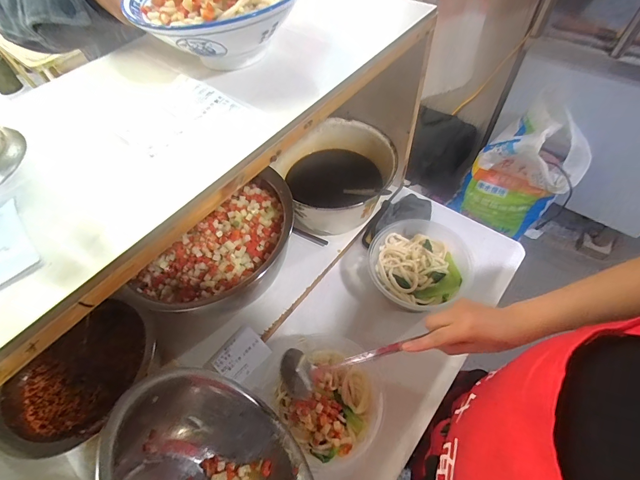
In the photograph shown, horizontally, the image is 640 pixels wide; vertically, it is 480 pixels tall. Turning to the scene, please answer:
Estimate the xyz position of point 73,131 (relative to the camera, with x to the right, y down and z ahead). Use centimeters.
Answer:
(-26.1, -11.5, 34.9)

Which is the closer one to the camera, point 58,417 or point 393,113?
point 58,417

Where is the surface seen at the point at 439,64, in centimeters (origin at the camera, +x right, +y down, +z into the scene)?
(46.0, -67.5, 126.8)

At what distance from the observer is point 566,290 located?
41.1 cm

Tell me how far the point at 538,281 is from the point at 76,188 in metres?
1.74

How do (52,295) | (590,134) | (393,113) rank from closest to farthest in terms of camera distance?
(52,295), (393,113), (590,134)

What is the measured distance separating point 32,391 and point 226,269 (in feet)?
1.02

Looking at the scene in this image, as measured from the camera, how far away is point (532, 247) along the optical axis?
5.679ft

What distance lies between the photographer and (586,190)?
146.0cm

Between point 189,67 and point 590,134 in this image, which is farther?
point 590,134

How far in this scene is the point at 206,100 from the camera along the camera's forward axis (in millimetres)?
352

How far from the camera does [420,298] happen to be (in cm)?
54.0

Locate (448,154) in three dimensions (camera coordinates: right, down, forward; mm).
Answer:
(608, -408, 1562)

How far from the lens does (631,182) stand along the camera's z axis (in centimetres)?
134.6

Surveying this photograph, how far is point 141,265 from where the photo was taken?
269 millimetres

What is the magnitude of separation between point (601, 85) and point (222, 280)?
1.39 m

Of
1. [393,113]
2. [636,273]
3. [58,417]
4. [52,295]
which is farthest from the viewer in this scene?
[393,113]

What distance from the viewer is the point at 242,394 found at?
0.42m

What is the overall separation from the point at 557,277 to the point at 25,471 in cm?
181.9

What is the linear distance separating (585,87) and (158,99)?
141.0 cm

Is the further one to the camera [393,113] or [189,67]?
[393,113]

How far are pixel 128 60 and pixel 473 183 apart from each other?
138.6cm

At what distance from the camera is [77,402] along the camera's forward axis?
0.45m
